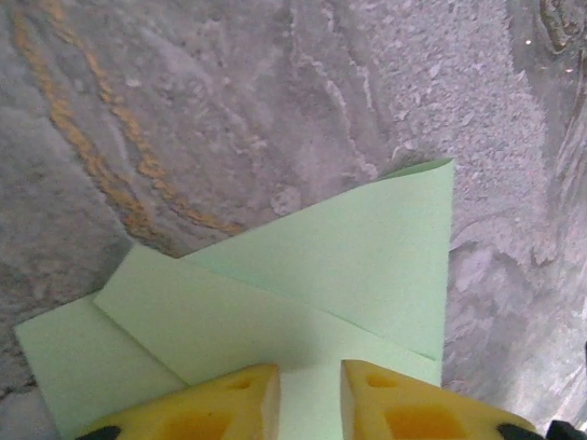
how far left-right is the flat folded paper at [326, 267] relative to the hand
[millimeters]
5 mm right
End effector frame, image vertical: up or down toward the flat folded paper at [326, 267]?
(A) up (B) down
(A)
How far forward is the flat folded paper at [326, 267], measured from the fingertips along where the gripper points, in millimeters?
10 mm
